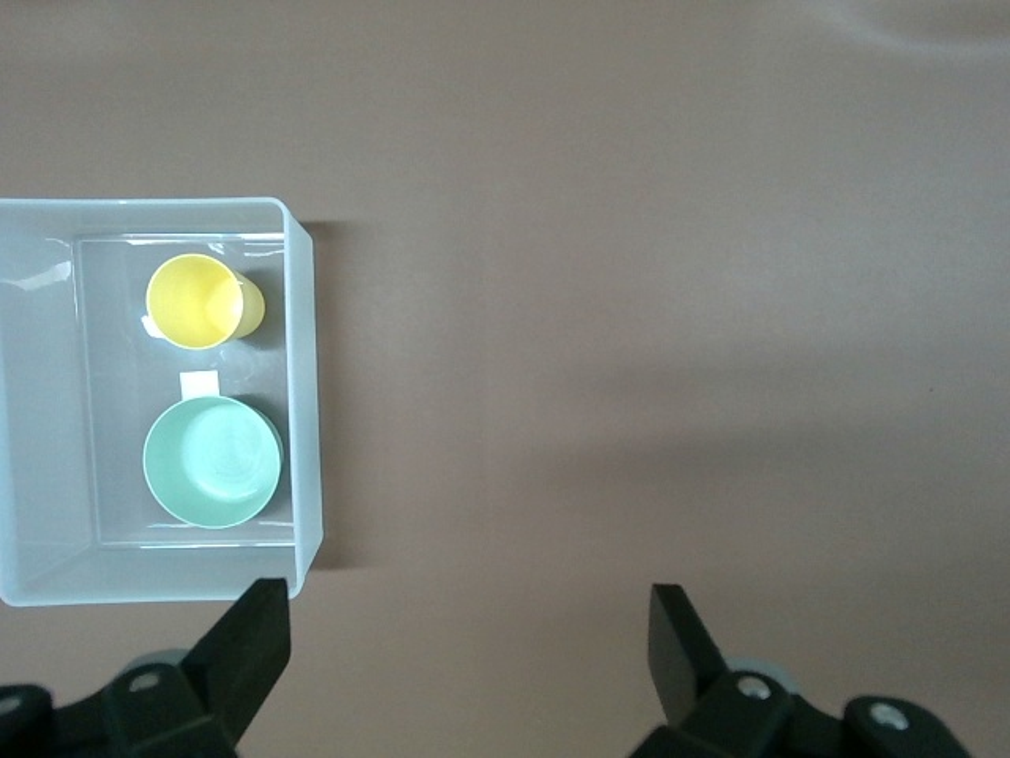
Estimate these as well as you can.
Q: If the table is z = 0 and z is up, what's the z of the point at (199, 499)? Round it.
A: Its height is 2 cm.
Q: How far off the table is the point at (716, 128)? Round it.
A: Its height is 0 cm.
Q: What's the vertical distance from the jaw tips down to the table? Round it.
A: I'd estimate 42 cm.
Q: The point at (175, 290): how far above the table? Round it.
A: Its height is 6 cm.
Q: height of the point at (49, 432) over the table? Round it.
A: It's 3 cm up.
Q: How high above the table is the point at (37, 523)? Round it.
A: It's 6 cm up.
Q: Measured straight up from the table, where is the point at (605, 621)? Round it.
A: It's 0 cm up.
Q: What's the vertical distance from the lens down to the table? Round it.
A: The camera is at 58 cm.
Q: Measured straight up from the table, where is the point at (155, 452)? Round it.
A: It's 4 cm up.
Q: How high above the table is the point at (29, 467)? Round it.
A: It's 6 cm up.
